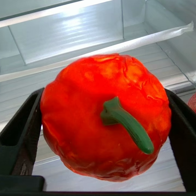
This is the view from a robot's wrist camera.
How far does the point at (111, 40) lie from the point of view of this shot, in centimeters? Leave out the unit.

44.9

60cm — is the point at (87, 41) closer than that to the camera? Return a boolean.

true

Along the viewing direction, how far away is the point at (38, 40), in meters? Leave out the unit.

0.395

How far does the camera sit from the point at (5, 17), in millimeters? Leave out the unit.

237

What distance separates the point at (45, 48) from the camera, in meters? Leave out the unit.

0.410

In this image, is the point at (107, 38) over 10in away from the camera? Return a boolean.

true

